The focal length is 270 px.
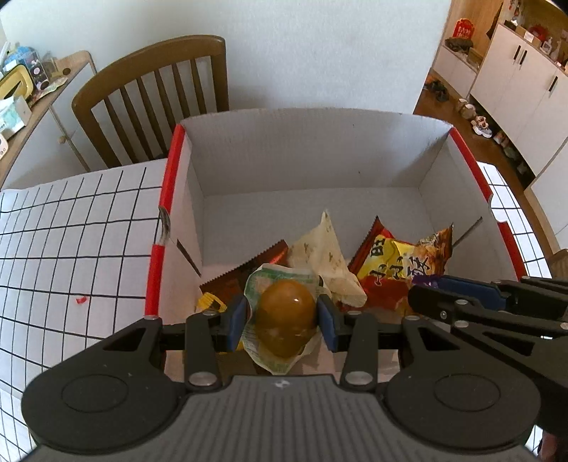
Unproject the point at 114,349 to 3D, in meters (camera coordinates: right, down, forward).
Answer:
(-0.055, 0.037, 0.069)

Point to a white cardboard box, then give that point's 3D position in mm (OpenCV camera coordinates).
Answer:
[305, 171], at (26, -71, 279)

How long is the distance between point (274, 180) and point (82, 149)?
71.7 cm

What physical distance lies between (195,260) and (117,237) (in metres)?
0.125

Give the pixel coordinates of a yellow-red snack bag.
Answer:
[398, 263]

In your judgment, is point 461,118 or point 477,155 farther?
point 461,118

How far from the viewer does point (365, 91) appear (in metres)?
0.926

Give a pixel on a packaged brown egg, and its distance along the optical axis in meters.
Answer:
[286,316], 0.130 meters

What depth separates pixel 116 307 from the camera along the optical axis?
23.4 centimetres

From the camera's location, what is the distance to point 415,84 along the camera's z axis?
892 millimetres

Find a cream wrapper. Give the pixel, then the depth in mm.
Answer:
[327, 256], 211 mm

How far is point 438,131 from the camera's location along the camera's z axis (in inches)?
9.18

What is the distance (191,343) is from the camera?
0.077 metres

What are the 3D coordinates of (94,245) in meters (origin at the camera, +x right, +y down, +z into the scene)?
(-0.227, 0.011, 0.266)

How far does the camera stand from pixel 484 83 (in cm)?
144.2

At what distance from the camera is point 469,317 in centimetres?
9.1

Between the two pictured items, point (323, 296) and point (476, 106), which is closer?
point (323, 296)

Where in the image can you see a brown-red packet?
(256, 259)

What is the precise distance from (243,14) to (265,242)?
78.4 centimetres

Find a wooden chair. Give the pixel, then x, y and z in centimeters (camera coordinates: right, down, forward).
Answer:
[164,97], at (-34.8, -41.6, 66.3)

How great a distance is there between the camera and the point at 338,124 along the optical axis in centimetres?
23.0

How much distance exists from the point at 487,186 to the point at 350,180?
0.512ft

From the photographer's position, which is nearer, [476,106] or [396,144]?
[396,144]
